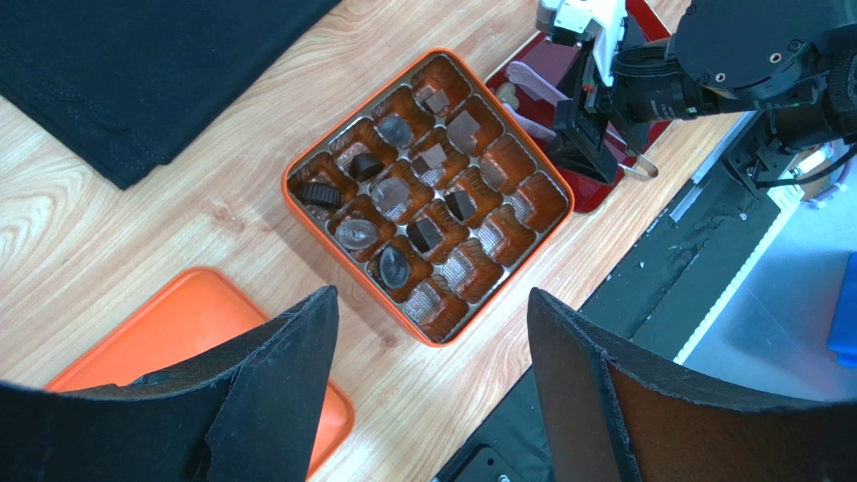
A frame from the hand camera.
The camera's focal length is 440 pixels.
- What's the camera's distance to the orange lid at <151, 322>?
- 33.1 cm
- I'm aiming for the orange lid at <151, 322>: left or right from here?
- left
